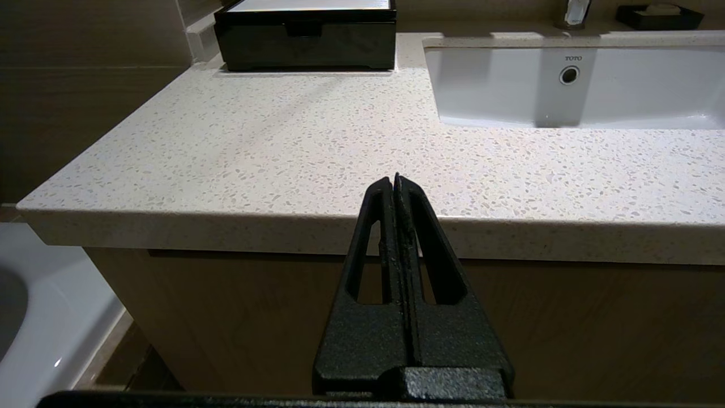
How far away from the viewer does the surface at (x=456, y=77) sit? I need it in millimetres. I'd say 608 millimeters.
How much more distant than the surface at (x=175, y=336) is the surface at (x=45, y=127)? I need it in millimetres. It's 182 millimeters deeper.
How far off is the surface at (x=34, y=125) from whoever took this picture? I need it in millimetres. About 580 millimeters.
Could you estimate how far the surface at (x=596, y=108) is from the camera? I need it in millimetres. Somewhere near 624 millimeters.
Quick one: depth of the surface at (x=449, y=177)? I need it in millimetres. The surface at (x=449, y=177) sits about 281 millimeters away.
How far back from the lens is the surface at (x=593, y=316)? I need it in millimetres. It's about 327 millimeters away.
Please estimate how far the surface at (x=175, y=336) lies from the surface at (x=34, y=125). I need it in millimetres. Looks like 454 millimeters.
